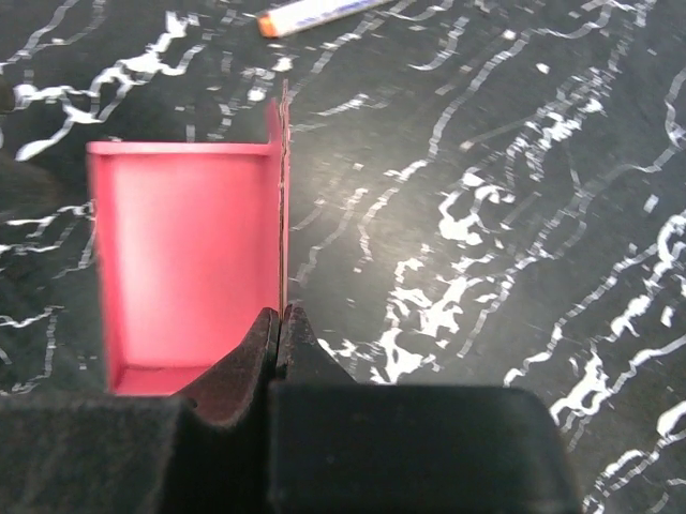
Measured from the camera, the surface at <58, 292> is 0.252 m away.
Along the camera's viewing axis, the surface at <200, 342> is 0.247 m out.
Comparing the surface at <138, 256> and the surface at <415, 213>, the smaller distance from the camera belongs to the surface at <138, 256>.
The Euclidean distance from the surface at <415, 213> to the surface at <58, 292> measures 0.209 m.
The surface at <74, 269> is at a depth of 0.252 m.
